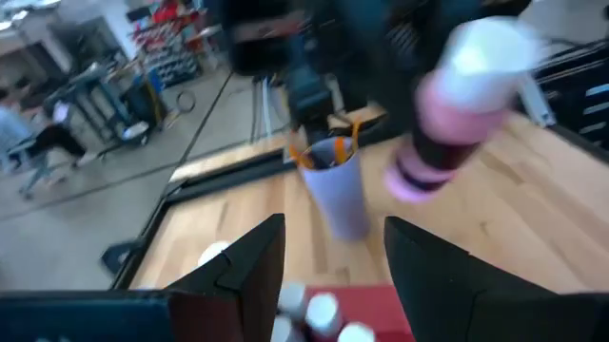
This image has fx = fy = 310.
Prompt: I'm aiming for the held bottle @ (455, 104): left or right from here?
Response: Right.

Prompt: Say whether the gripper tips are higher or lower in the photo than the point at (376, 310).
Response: Higher.

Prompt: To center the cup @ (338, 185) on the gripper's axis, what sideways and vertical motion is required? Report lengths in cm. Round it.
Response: Right 3 cm and down 9 cm.

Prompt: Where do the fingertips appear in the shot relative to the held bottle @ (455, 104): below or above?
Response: Below.

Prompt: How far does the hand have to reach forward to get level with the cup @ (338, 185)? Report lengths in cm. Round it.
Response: 25 cm.

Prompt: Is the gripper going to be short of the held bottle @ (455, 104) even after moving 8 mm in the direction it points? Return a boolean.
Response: True

